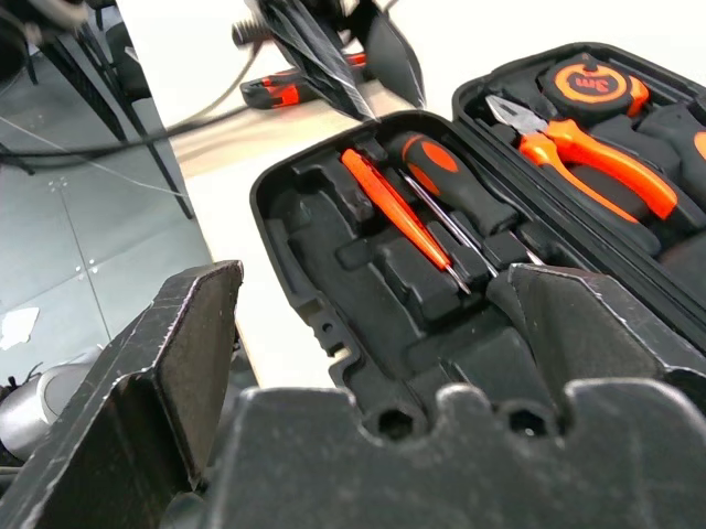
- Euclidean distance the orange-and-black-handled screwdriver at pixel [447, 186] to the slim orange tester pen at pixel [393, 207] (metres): 0.035
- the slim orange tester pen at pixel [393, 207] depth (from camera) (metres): 0.251
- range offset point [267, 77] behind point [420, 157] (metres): 0.088
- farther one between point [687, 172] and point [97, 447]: point [687, 172]
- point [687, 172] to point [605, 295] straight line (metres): 0.230
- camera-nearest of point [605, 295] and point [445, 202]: point [605, 295]
